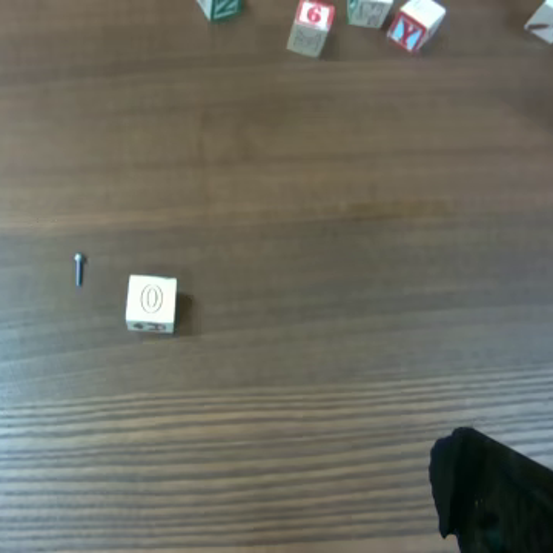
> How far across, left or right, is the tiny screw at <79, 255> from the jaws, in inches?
3.5 inches to the left
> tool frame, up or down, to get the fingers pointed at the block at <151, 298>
Down
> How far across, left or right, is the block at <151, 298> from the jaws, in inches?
1.3 inches to the left
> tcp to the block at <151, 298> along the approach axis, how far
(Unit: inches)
Roughly 8.2 inches
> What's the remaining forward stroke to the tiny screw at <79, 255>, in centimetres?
Roughly 24.9 centimetres
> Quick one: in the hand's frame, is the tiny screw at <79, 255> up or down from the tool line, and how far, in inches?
2.6 inches down
